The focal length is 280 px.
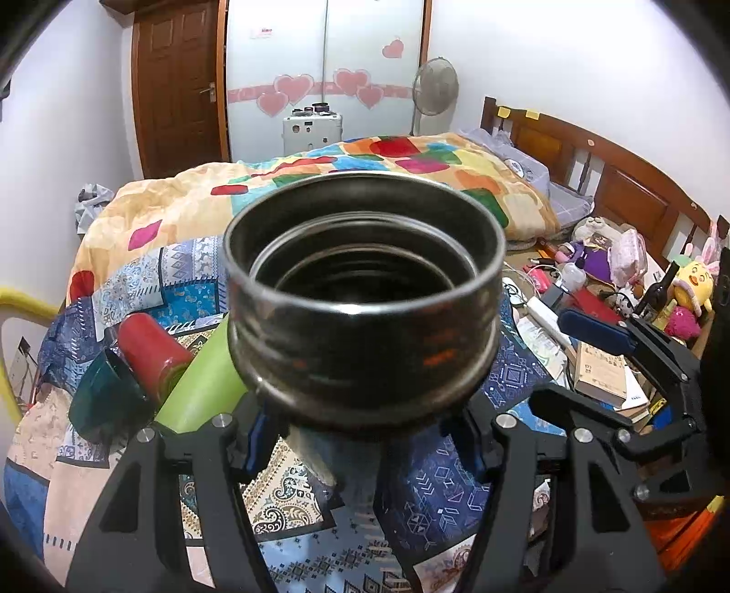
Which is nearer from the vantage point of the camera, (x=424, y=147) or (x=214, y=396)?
(x=214, y=396)

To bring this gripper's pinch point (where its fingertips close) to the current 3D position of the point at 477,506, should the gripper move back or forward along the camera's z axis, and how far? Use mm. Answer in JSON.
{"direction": "forward", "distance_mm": 28}

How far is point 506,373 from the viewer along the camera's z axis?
263 mm

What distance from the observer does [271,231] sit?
9.1 cm

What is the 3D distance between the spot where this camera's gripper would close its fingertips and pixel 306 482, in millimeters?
128

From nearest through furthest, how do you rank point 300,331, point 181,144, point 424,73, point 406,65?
point 300,331, point 424,73, point 406,65, point 181,144

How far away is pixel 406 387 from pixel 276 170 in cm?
89.2

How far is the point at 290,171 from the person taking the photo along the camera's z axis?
713mm

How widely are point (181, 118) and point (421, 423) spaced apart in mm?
2797

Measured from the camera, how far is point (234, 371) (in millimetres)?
196

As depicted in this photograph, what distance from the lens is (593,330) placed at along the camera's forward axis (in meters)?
0.129

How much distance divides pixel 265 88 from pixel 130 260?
67.47 inches

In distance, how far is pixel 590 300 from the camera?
2.014 feet

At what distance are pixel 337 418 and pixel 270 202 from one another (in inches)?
2.76

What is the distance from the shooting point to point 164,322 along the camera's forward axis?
418 millimetres

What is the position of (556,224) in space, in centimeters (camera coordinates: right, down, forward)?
(70.9, -25.7, 84.3)

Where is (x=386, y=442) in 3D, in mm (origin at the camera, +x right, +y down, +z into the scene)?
(5, 39, 66)

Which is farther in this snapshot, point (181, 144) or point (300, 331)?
point (181, 144)

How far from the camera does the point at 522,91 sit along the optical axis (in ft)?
3.410

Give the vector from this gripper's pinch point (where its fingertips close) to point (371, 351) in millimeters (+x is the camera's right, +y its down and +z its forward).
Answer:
(1, -24, -78)

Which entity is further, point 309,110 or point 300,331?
point 309,110

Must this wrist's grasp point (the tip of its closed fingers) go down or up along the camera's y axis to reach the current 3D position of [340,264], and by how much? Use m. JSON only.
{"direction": "up", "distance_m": 0.047}

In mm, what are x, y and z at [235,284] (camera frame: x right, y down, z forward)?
(-28, -2, 57)

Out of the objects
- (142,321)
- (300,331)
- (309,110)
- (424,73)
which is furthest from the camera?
(309,110)

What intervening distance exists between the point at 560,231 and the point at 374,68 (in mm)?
1740

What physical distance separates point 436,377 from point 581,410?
0.080 meters

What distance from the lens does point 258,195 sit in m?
0.562
